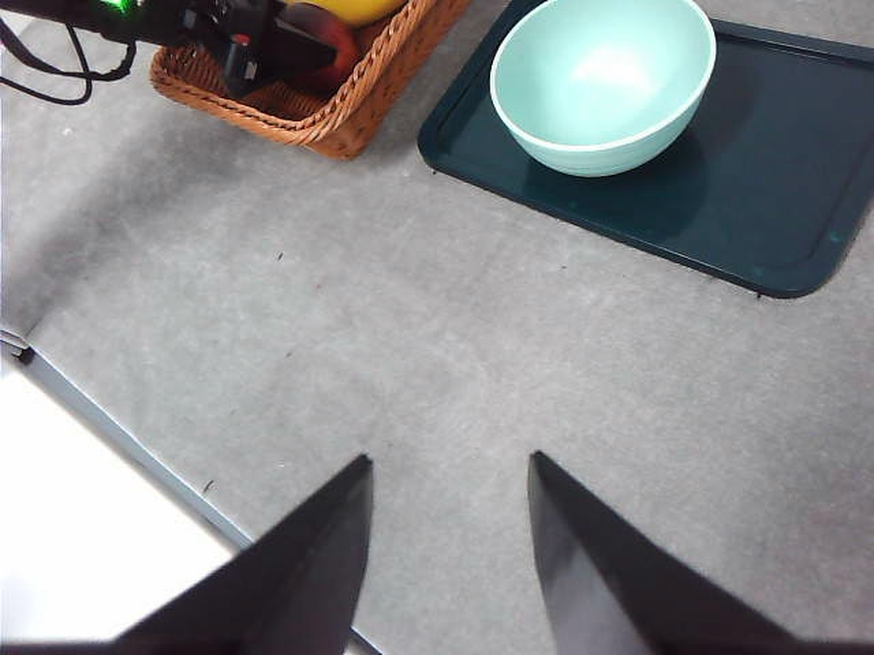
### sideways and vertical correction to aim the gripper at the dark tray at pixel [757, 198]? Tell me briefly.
16.9cm to the right and 1.5cm up, roughly.

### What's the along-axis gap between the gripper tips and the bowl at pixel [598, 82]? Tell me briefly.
31.9cm more.

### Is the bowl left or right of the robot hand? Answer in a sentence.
That's right.

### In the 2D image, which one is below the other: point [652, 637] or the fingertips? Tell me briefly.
Point [652, 637] appears below the fingertips in the 2D image.

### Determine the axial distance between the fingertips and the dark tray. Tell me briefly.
Roughly 23.7cm ahead of the tips.

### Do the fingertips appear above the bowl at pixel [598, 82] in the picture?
No.

